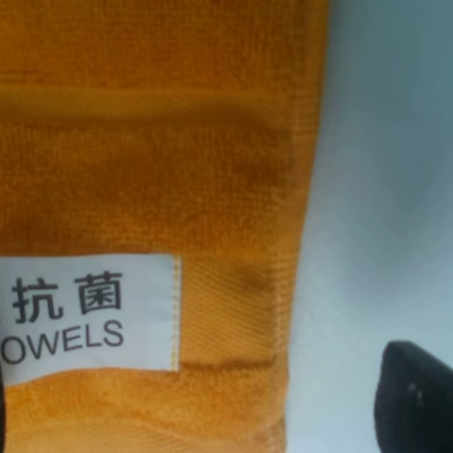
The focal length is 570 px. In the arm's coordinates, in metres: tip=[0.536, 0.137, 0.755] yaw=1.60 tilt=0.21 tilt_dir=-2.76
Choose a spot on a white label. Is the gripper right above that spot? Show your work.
White label: at (52, 315)
Spot straight below the gripper: (184, 355)
Offset right in the picture ≈ -0.029 m
Offset up in the picture ≈ 0.011 m
Picture right, in the arm's axes = (cos(yaw), sin(yaw)) = (cos(1.60), sin(1.60)) = (-0.029, 1.000)
Picture up, in the arm's axes = (-sin(yaw), cos(yaw)) = (-1.000, -0.029)
Move = offset right × picture right + offset up × picture up = -0.029 × (-0.029, 1.000) + 0.011 × (-1.000, -0.029) = (-0.010, -0.029) m
New position = tip + move = (0.536, 0.137) + (-0.010, -0.029) = (0.526, 0.108) m
Length of the move = √((-0.010)² + (-0.029)²) = 0.031 m
Lined up (within 0.02 m)? 0.031 ≥ 0.02, so no
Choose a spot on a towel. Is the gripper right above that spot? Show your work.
Towel: at (33, 127)
Spot straight below the gripper: (184, 355)
Offset right in the picture ≈ -0.034 m
Offset up in the picture ≈ 0.051 m
Picture right, in the arm's axes = (cos(yaw), sin(yaw)) = (cos(1.60), sin(1.60)) = (-0.029, 1.000)
Picture up, in the arm's axes = (-sin(yaw), cos(yaw)) = (-1.000, -0.029)
Move = offset right × picture right + offset up × picture up = -0.034 × (-0.029, 1.000) + 0.051 × (-1.000, -0.029) = (-0.050, -0.035) m
New position = tip + move = (0.536, 0.137) + (-0.050, -0.035) = (0.486, 0.102) m
Length of the move = √((-0.050)² + (-0.035)²) = 0.061 m
Lined up (within 0.02 m)? 0.061 ≥ 0.02, so no
